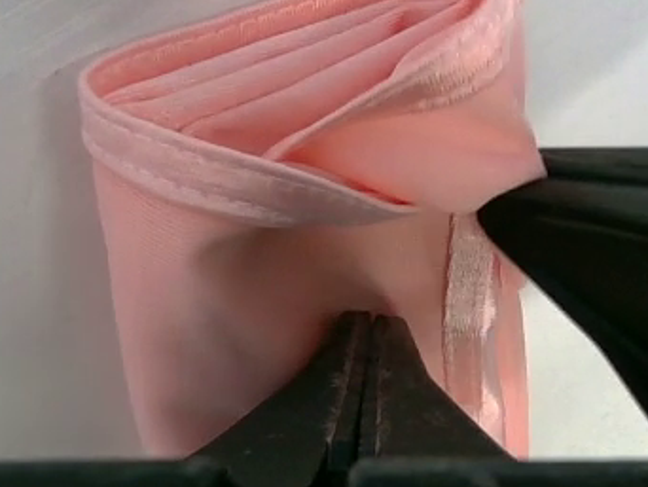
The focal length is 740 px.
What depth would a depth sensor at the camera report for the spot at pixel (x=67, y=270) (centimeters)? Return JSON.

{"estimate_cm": 11.8}

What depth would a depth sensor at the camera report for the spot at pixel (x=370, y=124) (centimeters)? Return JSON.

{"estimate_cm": 10.8}

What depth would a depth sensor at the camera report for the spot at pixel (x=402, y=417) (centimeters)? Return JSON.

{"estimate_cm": 9.0}

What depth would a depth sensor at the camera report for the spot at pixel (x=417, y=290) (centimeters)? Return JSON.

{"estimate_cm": 13.3}

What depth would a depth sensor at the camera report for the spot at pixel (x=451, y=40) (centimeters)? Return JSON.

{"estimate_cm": 10.7}

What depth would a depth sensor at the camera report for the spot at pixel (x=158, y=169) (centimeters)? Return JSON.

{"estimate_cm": 10.3}

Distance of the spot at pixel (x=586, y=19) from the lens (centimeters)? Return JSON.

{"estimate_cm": 16.0}

